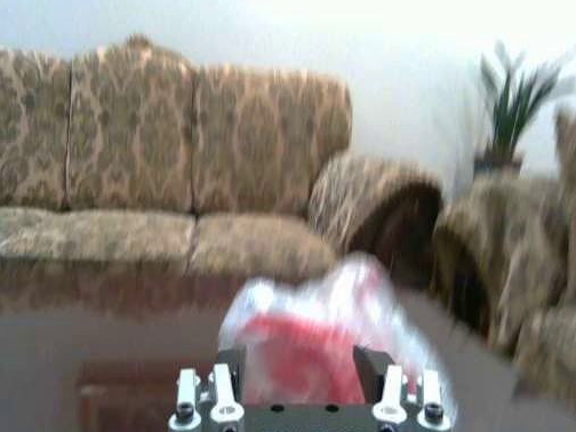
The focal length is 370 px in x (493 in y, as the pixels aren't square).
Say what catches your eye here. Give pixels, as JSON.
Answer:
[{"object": "bag", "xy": [319, 327]}]

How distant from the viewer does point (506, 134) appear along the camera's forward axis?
206.5 centimetres

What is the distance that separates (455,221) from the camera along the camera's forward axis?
3.571 ft

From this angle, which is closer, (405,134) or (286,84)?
(286,84)

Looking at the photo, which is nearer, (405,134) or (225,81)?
(225,81)

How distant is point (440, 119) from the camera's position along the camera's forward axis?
2.264m

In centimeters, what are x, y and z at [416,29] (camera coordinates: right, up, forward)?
(72.2, 79.1, 216.5)

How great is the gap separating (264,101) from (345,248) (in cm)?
75.2

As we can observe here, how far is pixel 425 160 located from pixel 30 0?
2166 millimetres

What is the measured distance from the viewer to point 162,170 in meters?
1.635

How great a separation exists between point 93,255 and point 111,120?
0.710 m

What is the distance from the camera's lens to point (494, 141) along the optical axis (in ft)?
6.946

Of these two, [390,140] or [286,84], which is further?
[390,140]

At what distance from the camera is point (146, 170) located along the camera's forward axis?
1.619m

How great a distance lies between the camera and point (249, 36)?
199.7 cm

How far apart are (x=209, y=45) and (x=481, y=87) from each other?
5.275ft

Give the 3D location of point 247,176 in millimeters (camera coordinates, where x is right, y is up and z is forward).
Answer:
(-188, 132, 1689)

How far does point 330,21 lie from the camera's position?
2.068 metres
